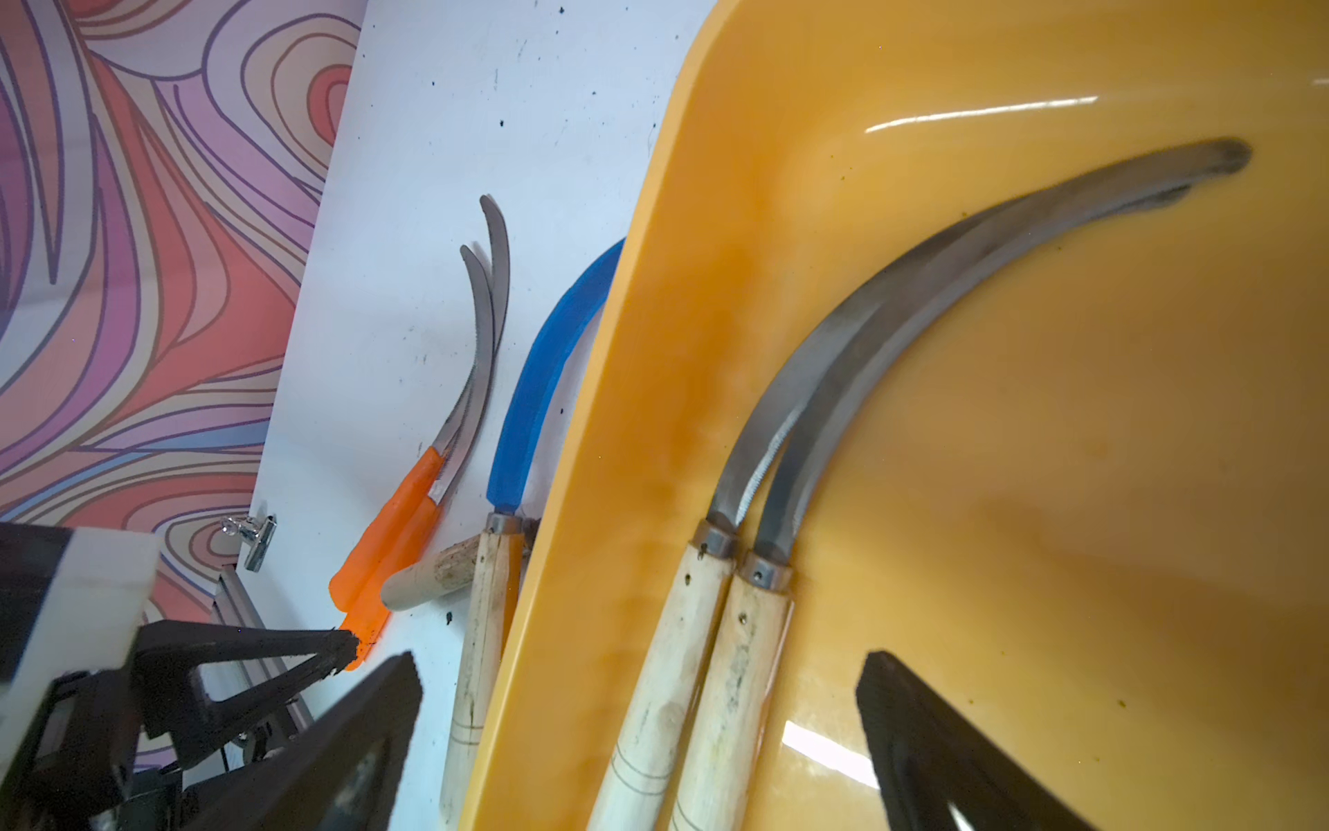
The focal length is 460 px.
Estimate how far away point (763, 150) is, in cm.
15.4
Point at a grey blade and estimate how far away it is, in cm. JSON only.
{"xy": [1151, 180], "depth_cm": 11.9}
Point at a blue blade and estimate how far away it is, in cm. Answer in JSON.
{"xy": [583, 298], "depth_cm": 23.9}
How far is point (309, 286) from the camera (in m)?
0.510
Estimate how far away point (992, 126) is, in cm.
14.2
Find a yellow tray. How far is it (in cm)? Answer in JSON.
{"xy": [1068, 526], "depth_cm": 12.6}
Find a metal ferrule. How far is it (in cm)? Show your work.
Position in the image: (768, 575)
Edge pixels: (739, 563), (789, 583)
Apparent size = √((789 - 739)² + (583 - 563)²) = 54 px
True size ≈ 1.7 cm
Depth = focal length × true size / apparent size = 460 × 1.7 / 54 = 14.5 cm
